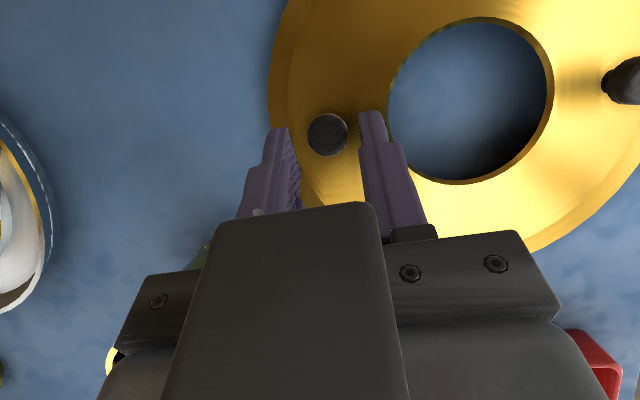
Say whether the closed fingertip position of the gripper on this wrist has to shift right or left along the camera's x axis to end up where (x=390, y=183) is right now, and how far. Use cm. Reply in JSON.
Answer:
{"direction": "right", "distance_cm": 2.0}

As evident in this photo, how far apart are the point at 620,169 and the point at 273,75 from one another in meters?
0.213

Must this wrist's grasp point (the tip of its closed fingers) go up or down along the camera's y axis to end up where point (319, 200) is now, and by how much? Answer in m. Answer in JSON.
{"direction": "down", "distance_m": 0.029}

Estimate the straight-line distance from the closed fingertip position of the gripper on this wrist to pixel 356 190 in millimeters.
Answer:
49

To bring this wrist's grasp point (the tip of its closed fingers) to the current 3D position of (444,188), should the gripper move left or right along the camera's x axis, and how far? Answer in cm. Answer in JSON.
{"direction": "right", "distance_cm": 6.9}

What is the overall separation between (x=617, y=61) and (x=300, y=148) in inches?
6.84

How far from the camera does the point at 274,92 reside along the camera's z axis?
0.185 metres

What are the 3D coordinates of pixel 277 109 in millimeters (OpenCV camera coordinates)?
(-26, -55, 188)

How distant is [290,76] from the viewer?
7.11 inches

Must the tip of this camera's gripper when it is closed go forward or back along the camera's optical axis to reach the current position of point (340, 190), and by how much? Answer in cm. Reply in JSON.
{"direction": "forward", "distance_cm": 4.2}

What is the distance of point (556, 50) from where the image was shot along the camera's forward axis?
0.501 ft

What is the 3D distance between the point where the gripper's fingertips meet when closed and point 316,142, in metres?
0.008

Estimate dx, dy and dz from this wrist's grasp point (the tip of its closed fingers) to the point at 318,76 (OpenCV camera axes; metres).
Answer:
(-0.005, -0.042, 0.019)

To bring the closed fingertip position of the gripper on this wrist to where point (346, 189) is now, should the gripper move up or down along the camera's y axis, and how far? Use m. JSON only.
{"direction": "down", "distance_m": 0.022}

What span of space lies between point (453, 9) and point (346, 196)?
114 millimetres

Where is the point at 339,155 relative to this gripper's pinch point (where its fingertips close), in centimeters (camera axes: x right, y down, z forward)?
(0.8, 0.1, 3.2)

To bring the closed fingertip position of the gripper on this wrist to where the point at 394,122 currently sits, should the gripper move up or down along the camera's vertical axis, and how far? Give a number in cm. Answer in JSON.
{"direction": "up", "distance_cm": 2.0}

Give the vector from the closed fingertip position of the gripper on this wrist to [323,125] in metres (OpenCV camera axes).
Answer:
(-0.002, -0.010, 0.003)

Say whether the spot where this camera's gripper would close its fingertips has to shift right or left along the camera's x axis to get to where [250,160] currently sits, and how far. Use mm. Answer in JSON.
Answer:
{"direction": "left", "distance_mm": 51}

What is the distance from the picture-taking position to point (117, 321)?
0.272 meters
